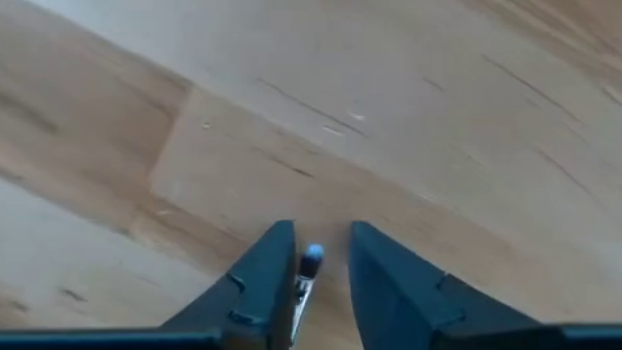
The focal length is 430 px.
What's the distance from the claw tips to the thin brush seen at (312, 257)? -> 0.021 metres
